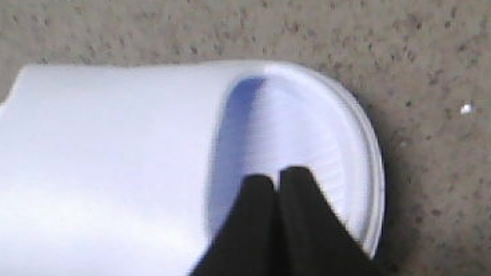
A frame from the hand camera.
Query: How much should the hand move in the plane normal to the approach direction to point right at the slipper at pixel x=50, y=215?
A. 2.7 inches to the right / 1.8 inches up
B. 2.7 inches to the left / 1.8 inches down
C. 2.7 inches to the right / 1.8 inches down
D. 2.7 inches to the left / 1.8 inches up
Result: B. 2.7 inches to the left / 1.8 inches down
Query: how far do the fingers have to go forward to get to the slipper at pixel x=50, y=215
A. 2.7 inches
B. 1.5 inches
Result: A. 2.7 inches
